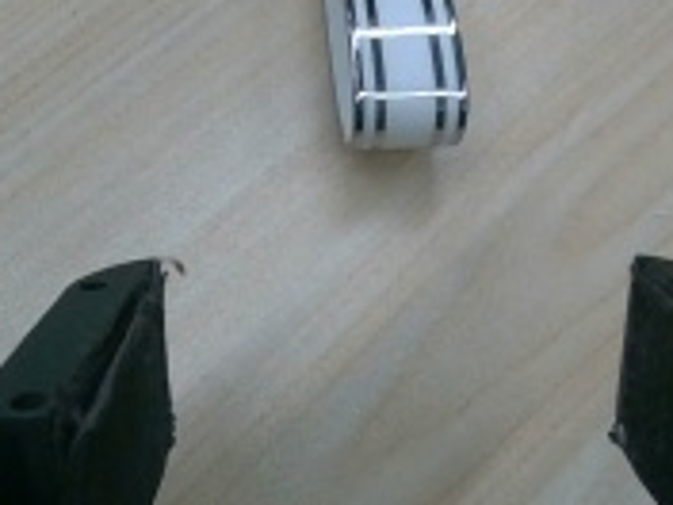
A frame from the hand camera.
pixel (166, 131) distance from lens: 13.8 cm
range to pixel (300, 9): 14.9 cm
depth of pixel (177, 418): 12.1 cm
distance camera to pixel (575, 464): 12.6 cm
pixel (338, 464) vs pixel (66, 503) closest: Pixel (66, 503)
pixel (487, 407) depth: 12.7 cm
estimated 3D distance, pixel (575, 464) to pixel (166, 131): 8.4 cm
